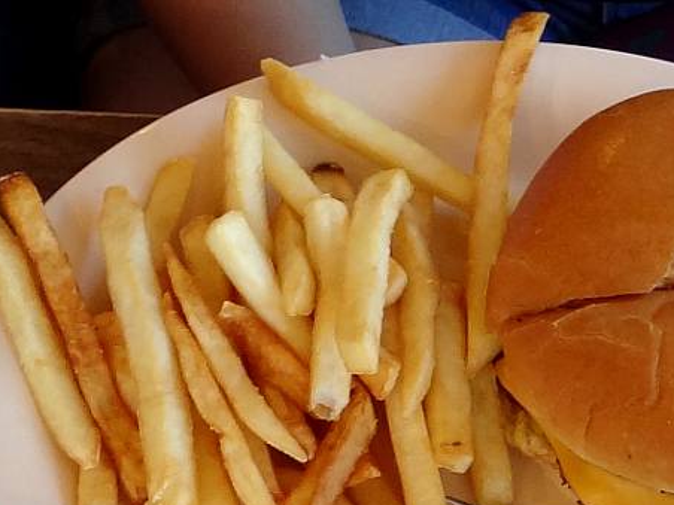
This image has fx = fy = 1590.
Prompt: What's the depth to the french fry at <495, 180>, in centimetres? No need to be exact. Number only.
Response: 50

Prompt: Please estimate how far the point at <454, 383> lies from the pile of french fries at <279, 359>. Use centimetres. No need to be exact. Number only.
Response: 5

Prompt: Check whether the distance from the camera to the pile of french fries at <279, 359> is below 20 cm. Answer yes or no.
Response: No

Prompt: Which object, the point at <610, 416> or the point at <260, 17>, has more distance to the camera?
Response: point at <260, 17>

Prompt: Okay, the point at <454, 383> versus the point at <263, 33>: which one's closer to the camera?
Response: point at <454, 383>

